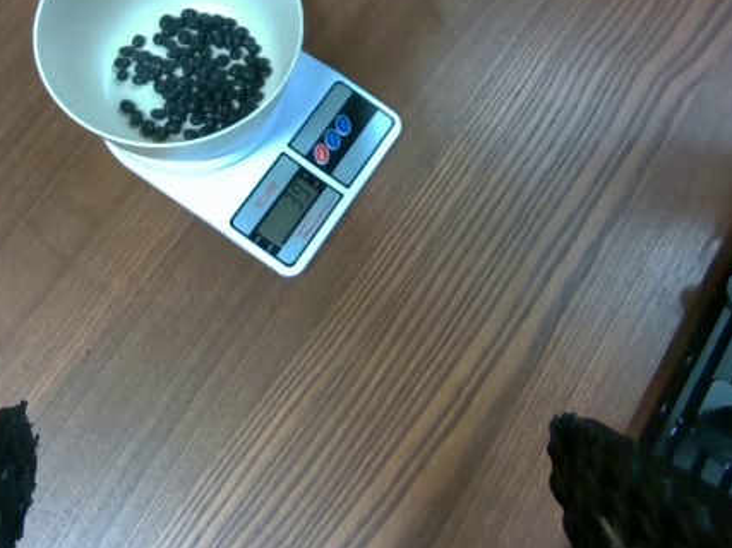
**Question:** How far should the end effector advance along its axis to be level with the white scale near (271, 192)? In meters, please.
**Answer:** 0.307 m.

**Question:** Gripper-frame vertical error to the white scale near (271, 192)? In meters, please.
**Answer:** 0.071 m down.

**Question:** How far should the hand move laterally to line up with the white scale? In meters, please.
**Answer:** 0.024 m left.

